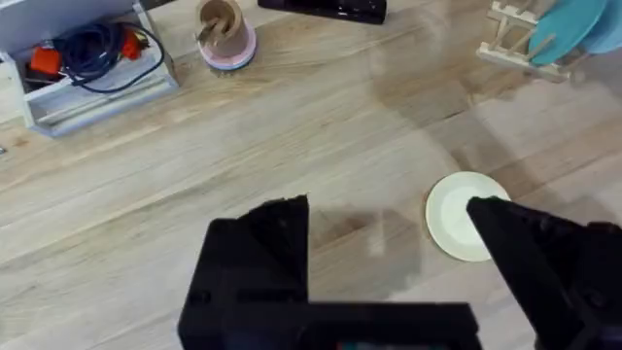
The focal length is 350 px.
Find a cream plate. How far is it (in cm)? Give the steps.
Location: (465, 185)
Edge pixels: (450, 255), (476, 173)
Size in pixels = √((476 - 450)² + (255 - 173)²) = 86 px
Actual size ≈ 11.2 cm
Distance = focal length · actual size / size in pixels = 350 · 11.2 / 86 = 45.6 cm
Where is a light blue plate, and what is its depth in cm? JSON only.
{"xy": [569, 22], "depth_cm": 45.0}
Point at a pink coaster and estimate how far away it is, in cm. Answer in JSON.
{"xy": [225, 63], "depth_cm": 48.2}
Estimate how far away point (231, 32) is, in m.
0.436
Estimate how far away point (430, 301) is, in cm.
44.1
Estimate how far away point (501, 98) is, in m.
0.494
